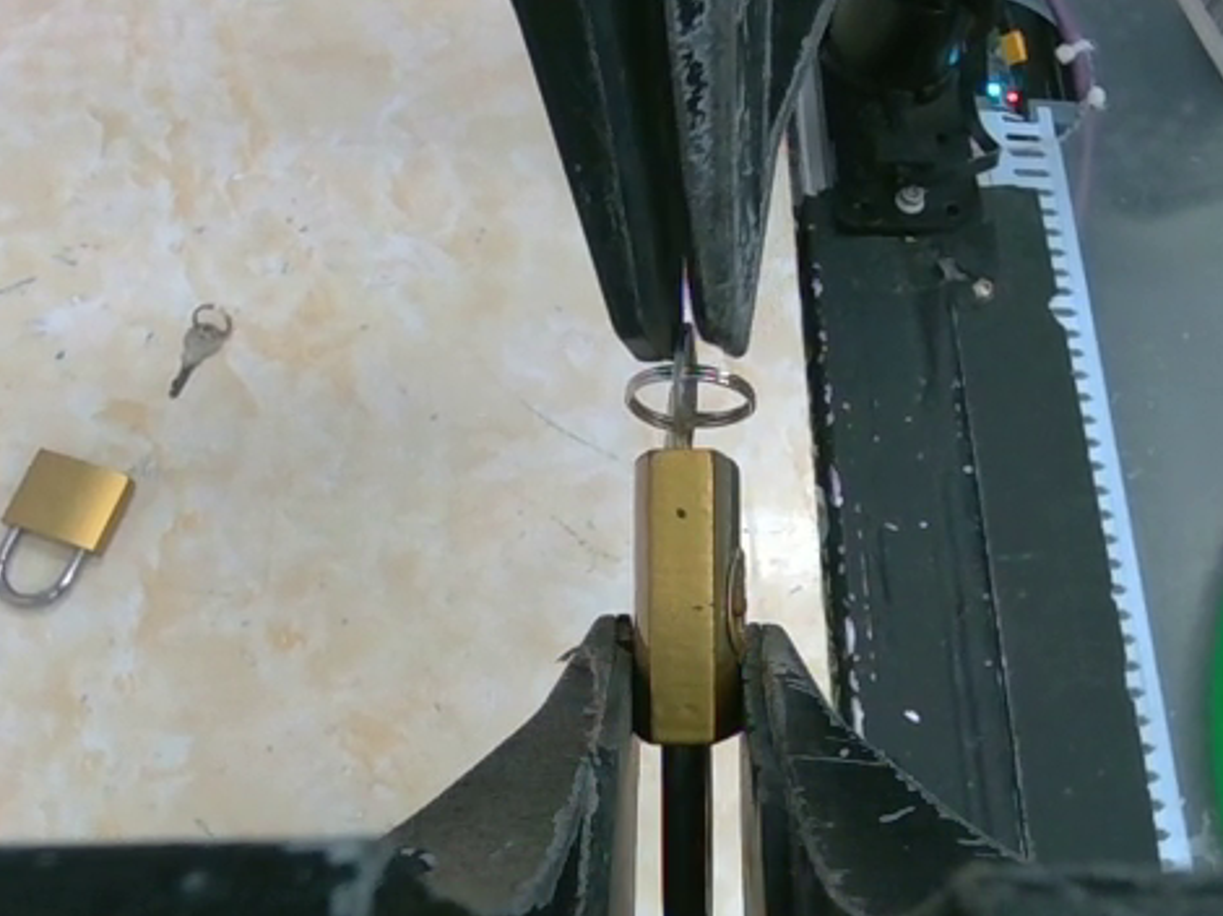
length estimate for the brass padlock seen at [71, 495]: 0.057 metres
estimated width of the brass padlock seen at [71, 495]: 0.037 metres
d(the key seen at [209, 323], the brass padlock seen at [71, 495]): 0.090 metres
